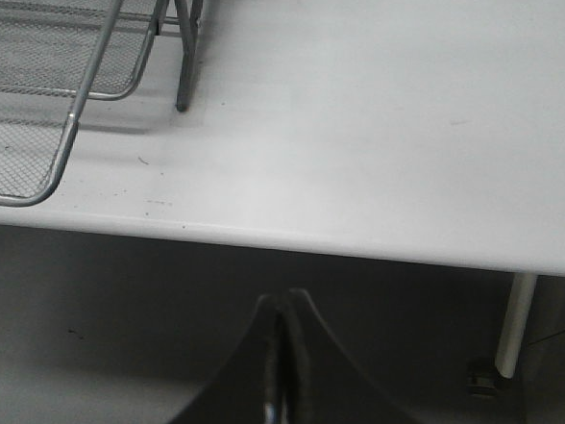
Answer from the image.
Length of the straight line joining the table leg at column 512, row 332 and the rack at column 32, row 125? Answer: 817 mm
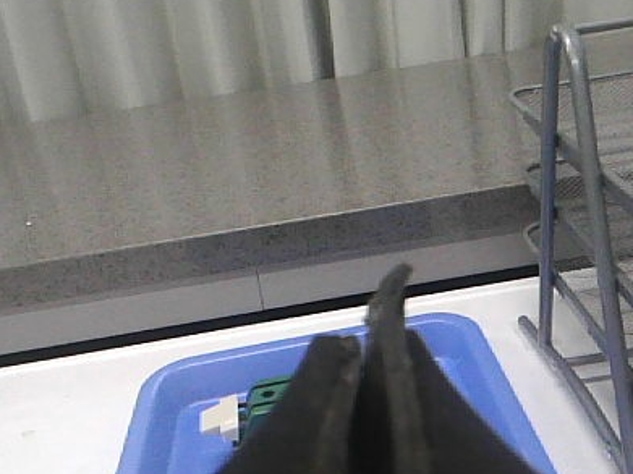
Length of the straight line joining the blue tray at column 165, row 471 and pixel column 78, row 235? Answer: 286 mm
